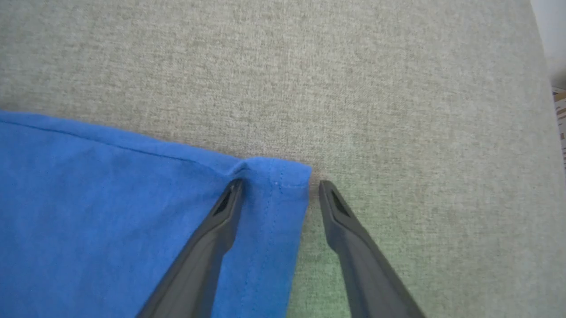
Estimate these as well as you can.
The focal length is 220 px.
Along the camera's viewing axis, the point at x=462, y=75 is 133 mm out.
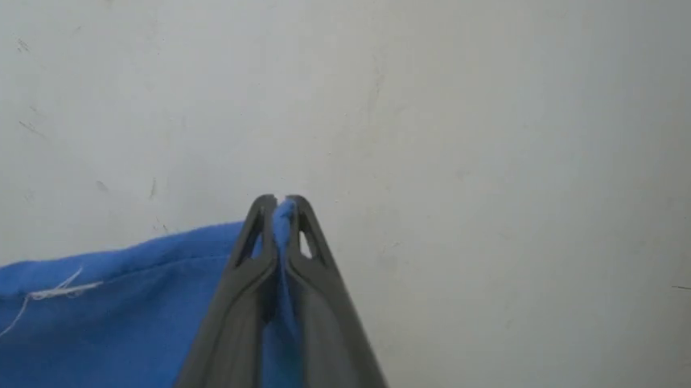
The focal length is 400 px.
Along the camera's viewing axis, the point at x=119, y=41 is 392 mm out.
